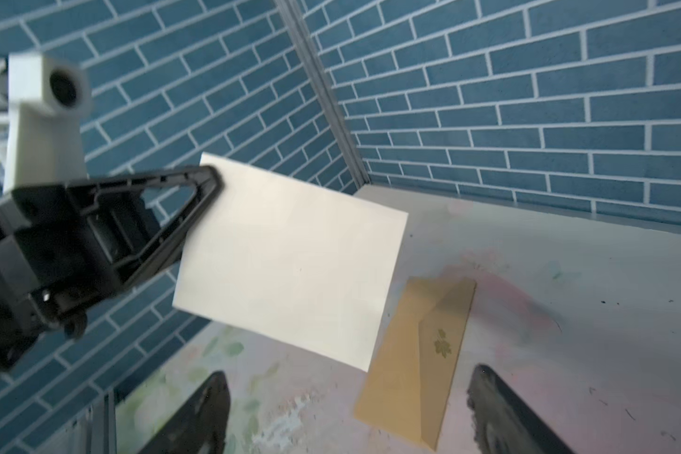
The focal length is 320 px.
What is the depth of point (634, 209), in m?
0.468
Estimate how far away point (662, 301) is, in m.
0.356
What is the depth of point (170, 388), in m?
0.575
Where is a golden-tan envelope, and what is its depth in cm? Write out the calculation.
Position in the image: (419, 361)
Edge pixels: (394, 434), (433, 277)
Size in the image = sqrt((433 - 394)**2 + (434 - 277)**2) = 162 px
Real size ~ 21.8 cm
Depth = focal length * real size / size in the image = 320 * 21.8 / 162 = 43.1 cm
